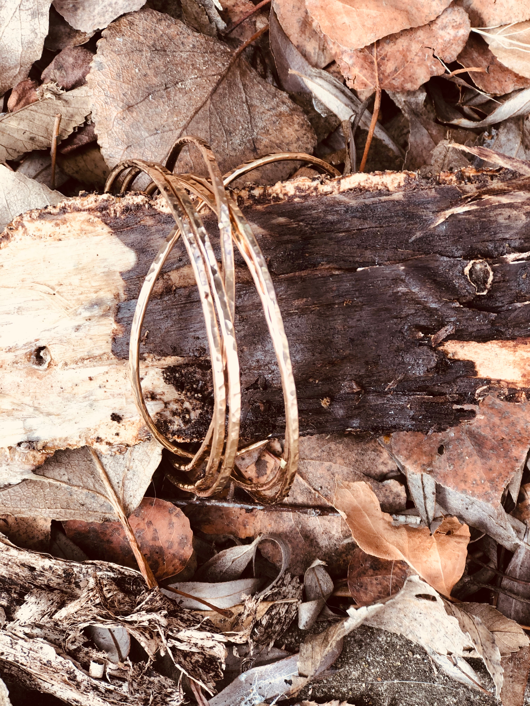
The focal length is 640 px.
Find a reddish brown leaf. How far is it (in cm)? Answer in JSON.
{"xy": [406, 54], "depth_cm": 14.1}
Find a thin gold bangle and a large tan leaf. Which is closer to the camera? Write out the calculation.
Thin gold bangle: at (210, 320), depth ≈ 10.2 cm
Large tan leaf: at (186, 97), depth ≈ 14.3 cm
Comparison: 10.2 < 14.3
Closer: thin gold bangle
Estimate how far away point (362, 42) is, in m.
0.138
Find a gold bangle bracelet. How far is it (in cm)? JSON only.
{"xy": [224, 309], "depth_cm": 10.0}
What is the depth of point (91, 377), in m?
0.123
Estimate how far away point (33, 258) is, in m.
0.123
